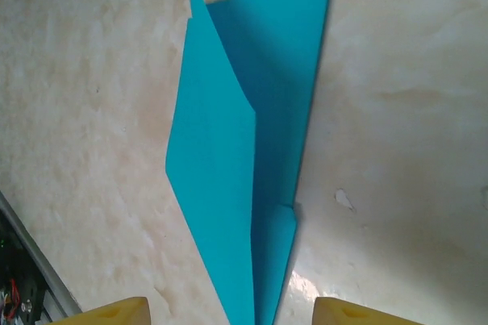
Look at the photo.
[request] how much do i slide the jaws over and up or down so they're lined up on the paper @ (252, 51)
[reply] Right: 0.011 m, up: 0.068 m
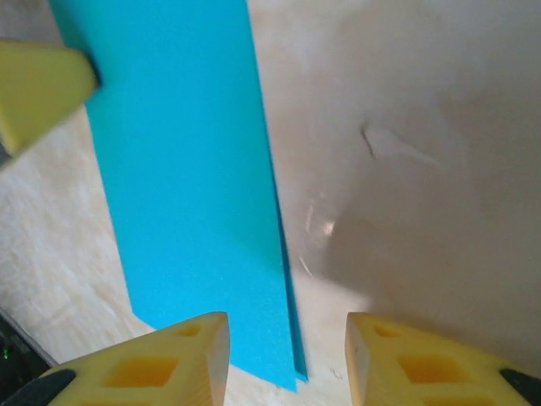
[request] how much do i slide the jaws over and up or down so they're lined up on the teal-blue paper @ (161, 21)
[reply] Left: 0.037 m, up: 0.069 m
